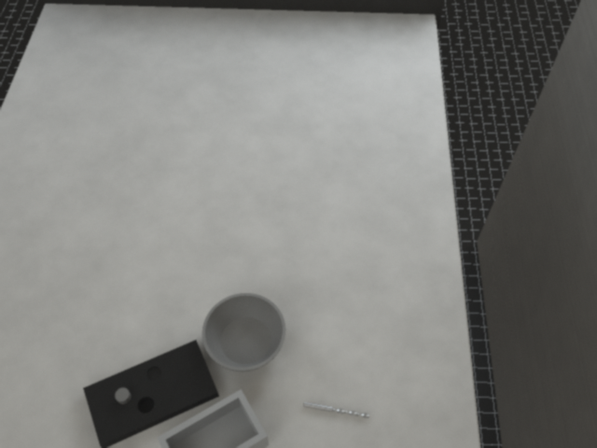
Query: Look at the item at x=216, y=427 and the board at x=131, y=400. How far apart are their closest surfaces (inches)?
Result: 0.7 inches
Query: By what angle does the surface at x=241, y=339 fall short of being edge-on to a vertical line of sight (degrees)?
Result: 90 deg
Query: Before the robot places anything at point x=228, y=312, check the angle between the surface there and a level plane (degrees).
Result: 59 deg
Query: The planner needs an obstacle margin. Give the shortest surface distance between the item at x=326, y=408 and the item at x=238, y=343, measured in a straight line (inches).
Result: 2.3 inches
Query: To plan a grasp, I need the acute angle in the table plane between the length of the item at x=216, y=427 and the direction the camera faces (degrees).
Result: 59 deg
